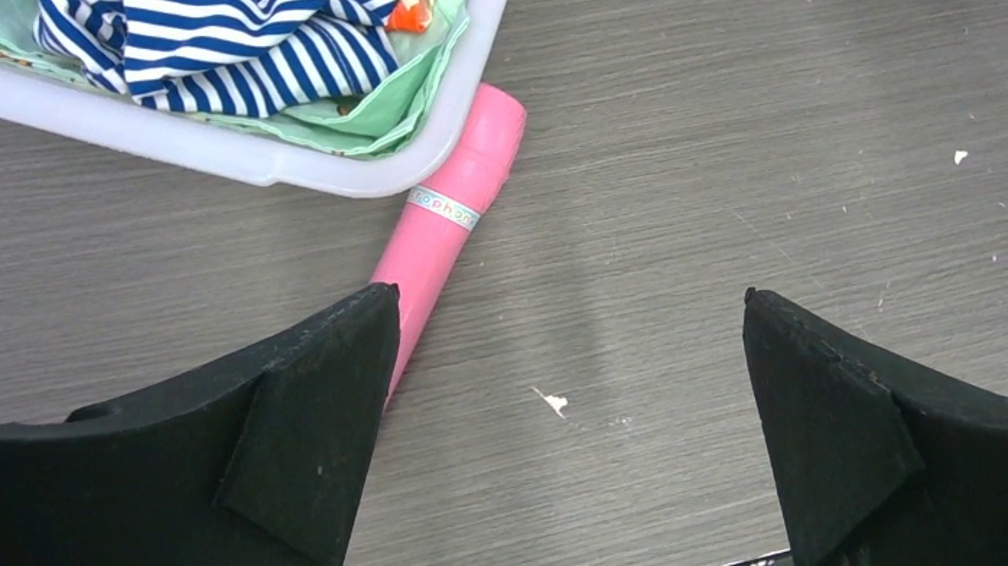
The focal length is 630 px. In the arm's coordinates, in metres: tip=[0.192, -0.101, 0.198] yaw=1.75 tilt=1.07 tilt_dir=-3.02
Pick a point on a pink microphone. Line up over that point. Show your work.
Pink microphone: pixel (451, 198)
Where the gripper would land: (538, 325)
Error right in the image ≈ -0.044 m
Error up in the image ≈ 0.058 m
Image right, in the arm's axes = (cos(yaw), sin(yaw)) = (cos(1.75), sin(1.75)) = (-0.178, 0.984)
Image up, in the arm's axes = (-sin(yaw), cos(yaw)) = (-0.984, -0.178)
Move = error right × image right + error up × image up = -0.044 × (-0.178, 0.984) + 0.058 × (-0.984, -0.178) = (-0.049, -0.054) m
New position = tip + move = (0.192, -0.101) + (-0.049, -0.054) = (0.143, -0.155) m
Distance to move = √((-0.049)² + (-0.054)²) = 0.073 m
Already lined up (within 0.02 m)? 0.073 ≥ 0.02, so no
